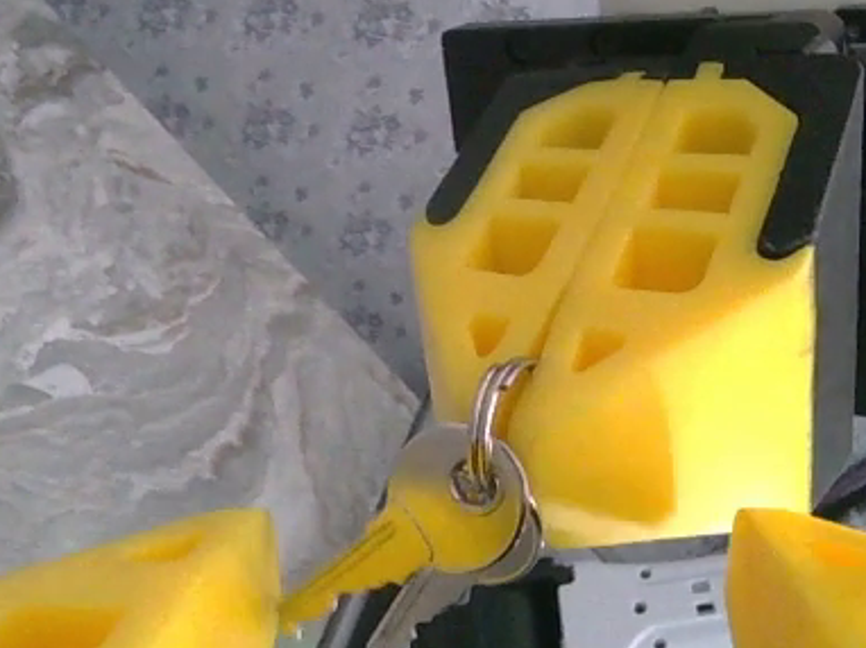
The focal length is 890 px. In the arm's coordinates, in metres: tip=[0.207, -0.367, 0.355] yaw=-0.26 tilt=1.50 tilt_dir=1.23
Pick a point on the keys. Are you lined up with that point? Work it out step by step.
Keys: at (434, 551)
Where the gripper would land if it went straight down: (501, 558)
Error right in the image ≈ -0.006 m
Error up in the image ≈ 0.000 m
Image right, in the arm's axes = (cos(yaw), sin(yaw)) = (cos(-0.26), sin(-0.26)) = (0.966, -0.257)
Image up, in the arm's axes = (-sin(yaw), cos(yaw)) = (0.257, 0.966)
Move = error right × image right + error up × image up = -0.006 × (0.966, -0.257) + 0.000 × (0.257, 0.966) = (-0.006, 0.002) m
New position = tip + move = (0.207, -0.367) + (-0.006, 0.002) = (0.201, -0.365) m
Length of the move = √((-0.006)² + 0.002²) = 0.006 m
Lined up (within 0.02 m)? 0.006 < 0.02, so yes
